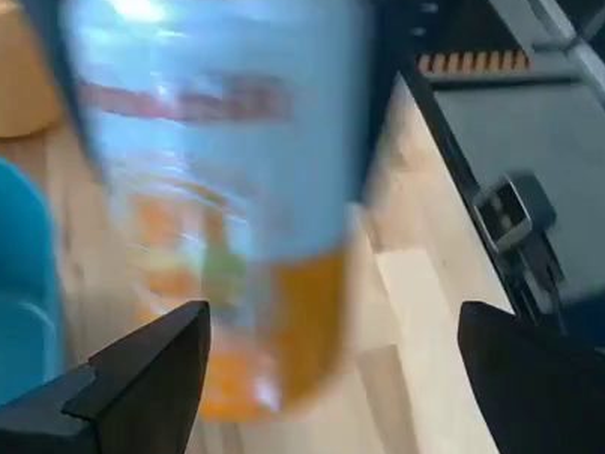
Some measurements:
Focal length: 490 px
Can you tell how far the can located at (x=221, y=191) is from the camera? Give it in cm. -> 10.9 centimeters.
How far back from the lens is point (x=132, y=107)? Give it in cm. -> 10.3 centimeters.
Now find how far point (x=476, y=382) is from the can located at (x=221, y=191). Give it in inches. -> 2.7 inches.
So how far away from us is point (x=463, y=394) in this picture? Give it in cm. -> 32.6 centimeters.
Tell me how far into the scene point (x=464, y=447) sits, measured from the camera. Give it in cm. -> 30.8 centimeters.
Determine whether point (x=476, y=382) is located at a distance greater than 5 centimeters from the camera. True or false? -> True.
